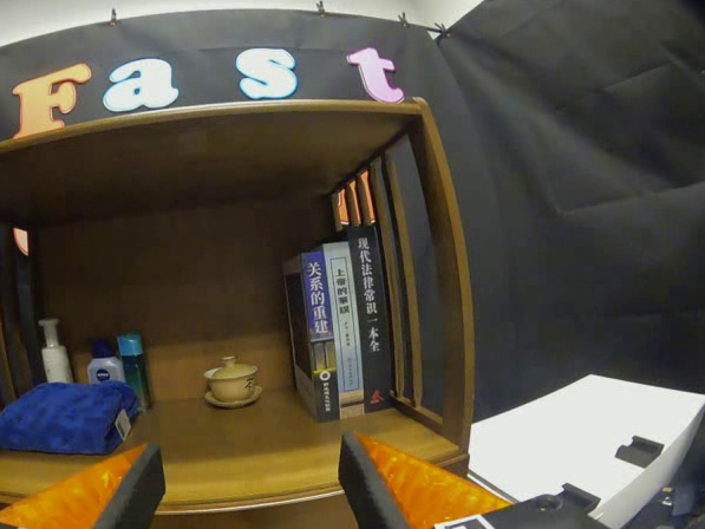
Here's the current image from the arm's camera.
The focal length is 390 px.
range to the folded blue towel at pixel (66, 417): 13.5 in.
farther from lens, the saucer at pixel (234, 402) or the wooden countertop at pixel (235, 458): The saucer.
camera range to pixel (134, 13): 44.3 in.
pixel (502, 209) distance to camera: 53.1 in.
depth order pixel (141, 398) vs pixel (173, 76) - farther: Pixel (173, 76).
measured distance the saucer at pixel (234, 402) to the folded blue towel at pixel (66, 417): 10.2 in.
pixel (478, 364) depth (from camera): 48.9 in.
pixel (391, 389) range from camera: 20.1 in.
